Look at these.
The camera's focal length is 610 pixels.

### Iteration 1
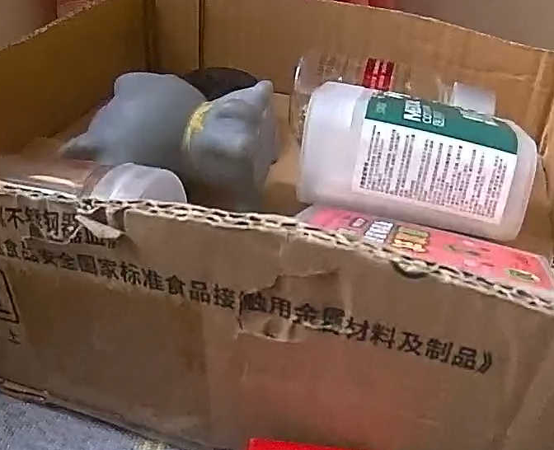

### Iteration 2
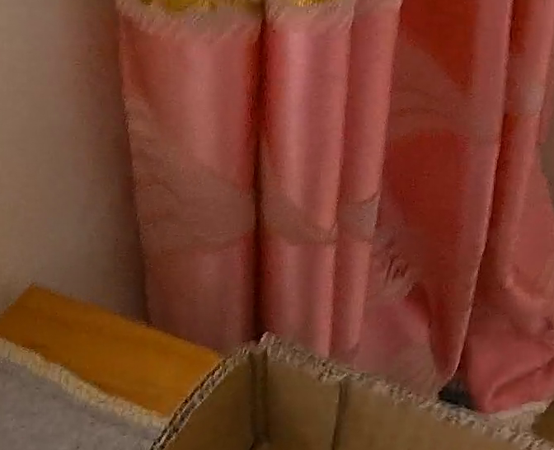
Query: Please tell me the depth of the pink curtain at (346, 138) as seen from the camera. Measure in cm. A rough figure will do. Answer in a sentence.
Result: The camera depth at the pink curtain at (346, 138) is 36 centimetres.
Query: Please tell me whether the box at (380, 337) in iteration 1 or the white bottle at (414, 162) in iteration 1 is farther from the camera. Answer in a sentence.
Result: Ranking the box at (380, 337) in iteration 1 and the white bottle at (414, 162) in iteration 1 by depth, the farther comes out as the white bottle.
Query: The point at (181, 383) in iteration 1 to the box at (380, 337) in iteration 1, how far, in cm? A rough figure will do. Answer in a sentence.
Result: Going straight from the point at (181, 383) in iteration 1 to the box at (380, 337) in iteration 1 covers 6 centimetres.
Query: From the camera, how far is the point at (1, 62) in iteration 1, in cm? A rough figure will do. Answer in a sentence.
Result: The distance between the camera and the point at (1, 62) in iteration 1 comes out to 26 centimetres.
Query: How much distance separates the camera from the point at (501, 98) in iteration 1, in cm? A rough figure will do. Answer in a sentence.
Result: The camera depth at the point at (501, 98) in iteration 1 is 33 centimetres.
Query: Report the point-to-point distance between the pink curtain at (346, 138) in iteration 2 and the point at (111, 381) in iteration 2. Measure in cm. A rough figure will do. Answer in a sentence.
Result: The vector from the pink curtain at (346, 138) in iteration 2 to the point at (111, 381) in iteration 2 has a length of 19 centimetres.
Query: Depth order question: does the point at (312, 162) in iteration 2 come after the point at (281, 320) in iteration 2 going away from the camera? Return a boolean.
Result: False
